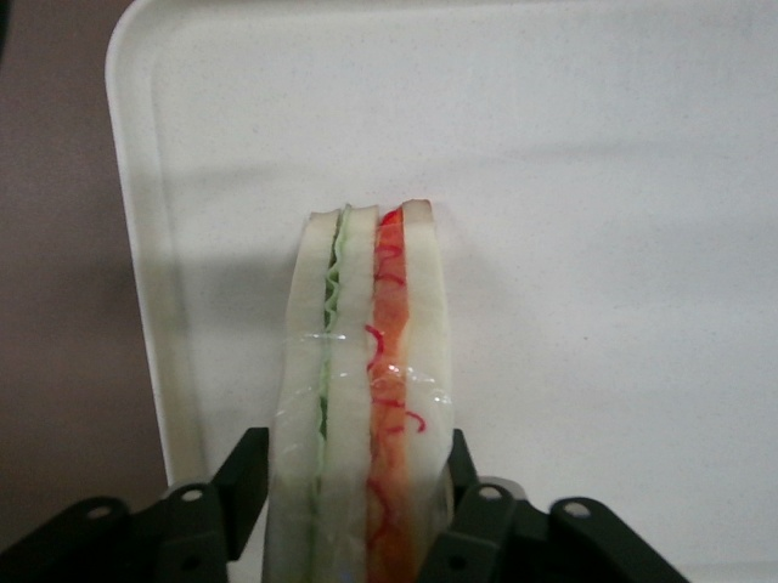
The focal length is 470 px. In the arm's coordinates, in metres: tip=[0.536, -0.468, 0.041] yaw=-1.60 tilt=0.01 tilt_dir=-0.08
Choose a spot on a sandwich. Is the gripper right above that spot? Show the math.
Sandwich: pixel (365, 401)
Where the gripper would land: (357, 448)
Offset right in the picture ≈ 0.005 m
Offset up in the picture ≈ 0.028 m
Picture right, in the arm's axes = (cos(yaw), sin(yaw)) = (cos(-1.60), sin(-1.60)) = (-0.029, -1.000)
Picture up, in the arm's axes = (-sin(yaw), cos(yaw)) = (1.000, -0.029)
Move = offset right × picture right + offset up × picture up = 0.005 × (-0.029, -1.000) + 0.028 × (1.000, -0.029) = (0.028, -0.006) m
New position = tip + move = (0.536, -0.468) + (0.028, -0.006) = (0.564, -0.474) m
Length of the move = √(0.028² + (-0.006)²) = 0.029 m
Lined up (within 0.02 m)? 0.029 ≥ 0.02, so no
